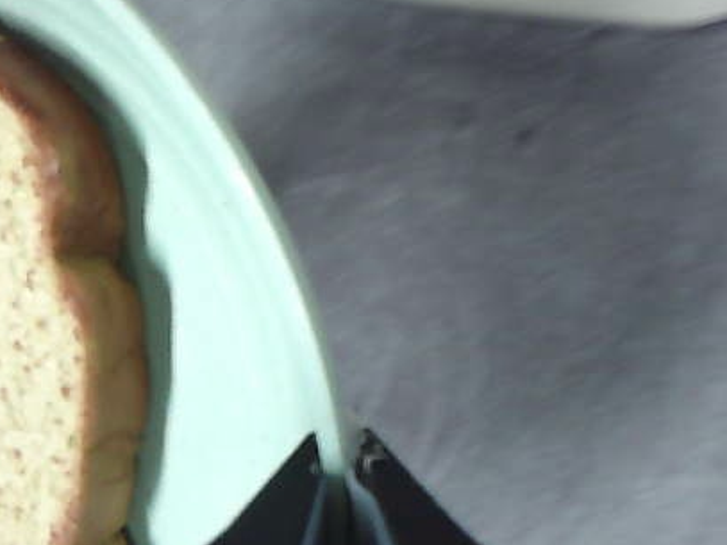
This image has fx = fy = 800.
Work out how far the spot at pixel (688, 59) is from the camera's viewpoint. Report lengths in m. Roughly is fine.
0.28 m
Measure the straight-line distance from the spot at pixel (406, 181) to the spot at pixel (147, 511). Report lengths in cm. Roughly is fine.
18 cm
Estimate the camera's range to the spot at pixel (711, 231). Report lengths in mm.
271 mm
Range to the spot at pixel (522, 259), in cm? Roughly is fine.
29 cm
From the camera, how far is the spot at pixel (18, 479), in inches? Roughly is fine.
6 in
